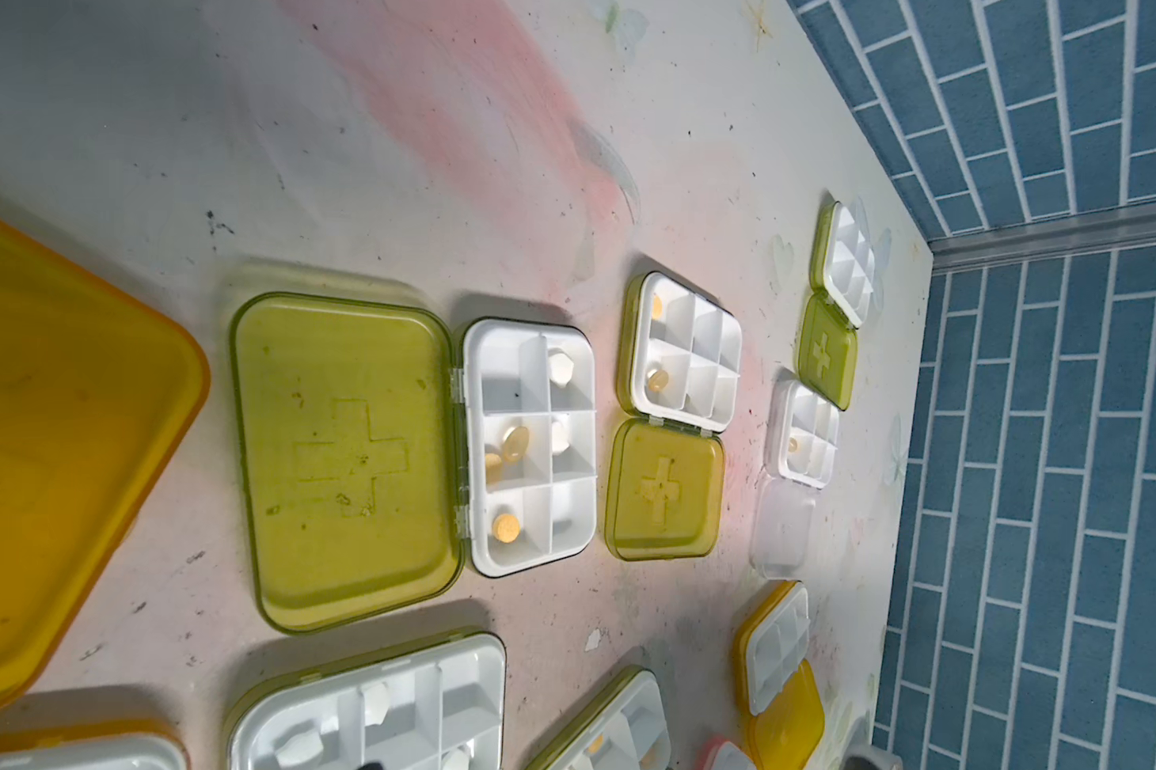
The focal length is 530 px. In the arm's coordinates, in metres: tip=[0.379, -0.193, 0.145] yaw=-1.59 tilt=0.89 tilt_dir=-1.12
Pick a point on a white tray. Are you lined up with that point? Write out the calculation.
White tray: pixel (443, 684)
Going straight down, the gripper lands at: (334, 596)
Gap right in the image ~ 0.033 m
Gap up in the image ~ -0.038 m
Image right, in the arm's axes = (cos(yaw), sin(yaw)) = (cos(-1.59), sin(-1.59)) = (-0.019, -1.000)
Image up, in the arm's axes = (-sin(yaw), cos(yaw)) = (1.000, -0.019)
Move = gap right * image right + gap up * image up = 0.033 * (-0.019, -1.000) + (-0.038) * (1.000, -0.019) = (-0.039, -0.032) m
Target = tip + move = (0.379, -0.193) + (-0.039, -0.032) = (0.340, -0.225) m
Distance to move = sqrt((-0.039)**2 + (-0.032)**2) = 0.050 m
Lined up (within 0.02 m)? 0.050 >= 0.02, so no
